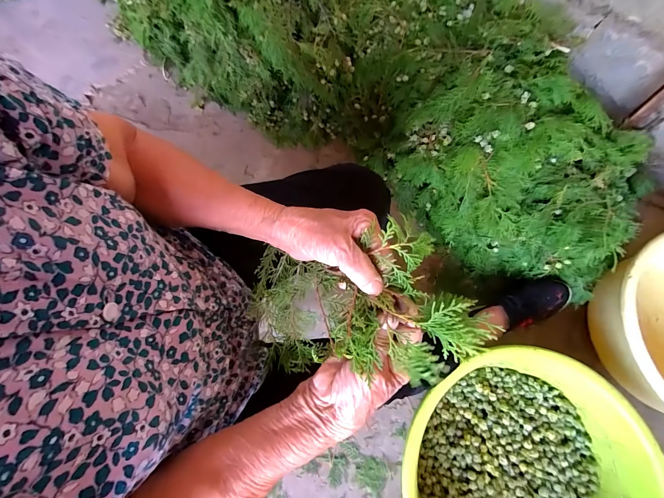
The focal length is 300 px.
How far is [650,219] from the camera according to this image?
83.6 centimetres

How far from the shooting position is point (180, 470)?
0.247 m

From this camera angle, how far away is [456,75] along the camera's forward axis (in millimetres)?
646

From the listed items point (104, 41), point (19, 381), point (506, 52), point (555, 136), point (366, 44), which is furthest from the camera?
point (104, 41)

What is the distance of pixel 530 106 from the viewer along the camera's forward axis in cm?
60.6

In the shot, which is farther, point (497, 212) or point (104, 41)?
point (104, 41)

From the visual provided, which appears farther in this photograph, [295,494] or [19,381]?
[295,494]

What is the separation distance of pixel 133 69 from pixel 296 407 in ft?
3.855

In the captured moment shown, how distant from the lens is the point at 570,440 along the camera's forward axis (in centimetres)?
60.0

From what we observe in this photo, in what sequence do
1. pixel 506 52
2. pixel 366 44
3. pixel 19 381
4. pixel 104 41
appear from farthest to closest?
1. pixel 104 41
2. pixel 366 44
3. pixel 506 52
4. pixel 19 381

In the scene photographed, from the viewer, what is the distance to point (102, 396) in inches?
7.42

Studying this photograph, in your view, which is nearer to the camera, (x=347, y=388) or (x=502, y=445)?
(x=347, y=388)

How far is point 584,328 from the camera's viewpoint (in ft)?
2.453

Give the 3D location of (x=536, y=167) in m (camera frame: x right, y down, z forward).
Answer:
(0.420, -0.166, 0.607)

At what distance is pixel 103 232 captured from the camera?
0.702 ft

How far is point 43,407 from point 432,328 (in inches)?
9.79

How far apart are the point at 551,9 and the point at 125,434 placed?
1.040 meters

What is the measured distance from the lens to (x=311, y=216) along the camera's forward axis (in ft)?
0.873

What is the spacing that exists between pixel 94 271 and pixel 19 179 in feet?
0.220

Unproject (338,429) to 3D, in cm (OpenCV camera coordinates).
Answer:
(0.6, 15.2, 24.8)

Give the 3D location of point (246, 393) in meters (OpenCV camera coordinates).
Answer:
(-0.104, 0.175, 0.357)

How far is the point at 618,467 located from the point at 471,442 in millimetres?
276

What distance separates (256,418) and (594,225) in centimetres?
69.6
